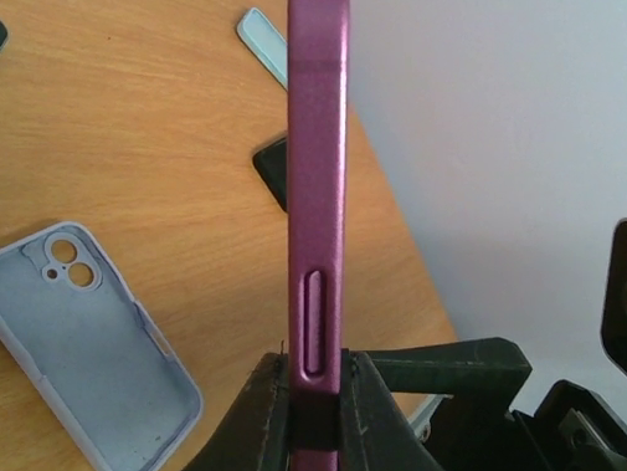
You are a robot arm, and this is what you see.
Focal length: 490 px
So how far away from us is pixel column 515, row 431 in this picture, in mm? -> It's about 170 mm away.
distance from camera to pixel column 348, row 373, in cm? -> 8.4 cm from the camera.
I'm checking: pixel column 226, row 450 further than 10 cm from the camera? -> nope
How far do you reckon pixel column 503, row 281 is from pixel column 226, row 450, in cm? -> Estimated: 70.4 cm.
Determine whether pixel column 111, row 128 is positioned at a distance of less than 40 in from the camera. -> yep
